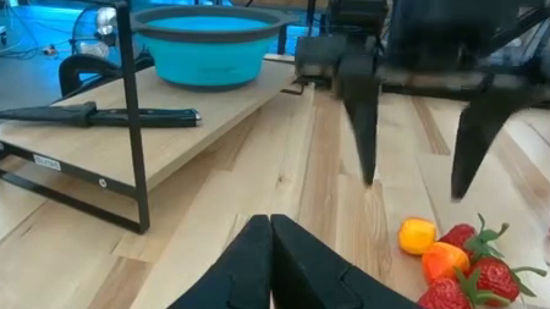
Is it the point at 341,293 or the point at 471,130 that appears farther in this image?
the point at 471,130

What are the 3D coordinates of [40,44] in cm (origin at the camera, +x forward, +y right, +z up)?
(345.3, -215.1, 101.3)

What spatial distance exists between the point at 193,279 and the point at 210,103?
23.3 cm

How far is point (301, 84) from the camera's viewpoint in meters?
0.69

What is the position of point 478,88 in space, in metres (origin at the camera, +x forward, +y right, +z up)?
(0.277, 0.135, 0.044)

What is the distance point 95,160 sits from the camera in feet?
1.08

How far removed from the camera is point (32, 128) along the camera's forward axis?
14.64 inches

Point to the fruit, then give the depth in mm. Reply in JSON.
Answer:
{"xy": [456, 261], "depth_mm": 288}

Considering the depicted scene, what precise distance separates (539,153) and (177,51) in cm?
45.5

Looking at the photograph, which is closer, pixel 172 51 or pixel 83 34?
pixel 172 51

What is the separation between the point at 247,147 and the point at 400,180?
0.17 m

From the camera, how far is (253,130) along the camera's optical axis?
20.46 inches

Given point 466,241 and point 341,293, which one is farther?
point 466,241

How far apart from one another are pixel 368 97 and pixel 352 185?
0.16 metres

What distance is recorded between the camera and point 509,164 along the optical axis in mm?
484

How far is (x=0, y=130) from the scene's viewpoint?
0.36 m

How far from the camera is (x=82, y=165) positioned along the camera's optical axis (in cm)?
32.2

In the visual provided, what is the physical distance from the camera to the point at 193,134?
387 mm
